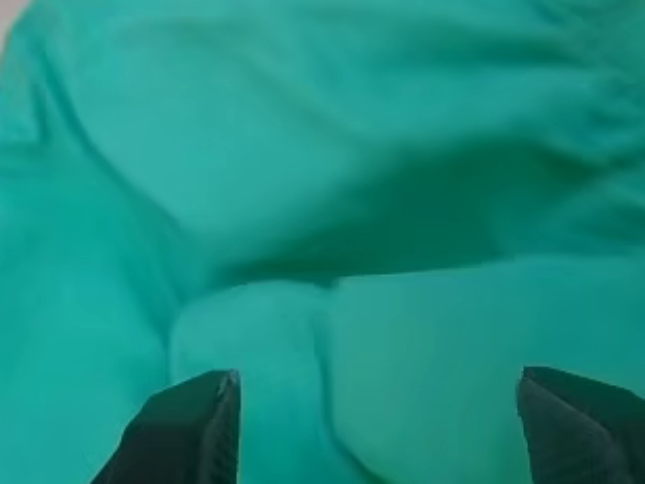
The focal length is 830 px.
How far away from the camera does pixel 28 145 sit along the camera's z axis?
0.827ft

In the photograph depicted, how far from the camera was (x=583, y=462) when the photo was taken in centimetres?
8.2

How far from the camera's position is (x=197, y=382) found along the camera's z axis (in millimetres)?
96

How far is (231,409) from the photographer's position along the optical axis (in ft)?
0.313

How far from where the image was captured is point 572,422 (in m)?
0.087

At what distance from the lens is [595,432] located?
0.080m

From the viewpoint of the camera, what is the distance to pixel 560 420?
0.090m
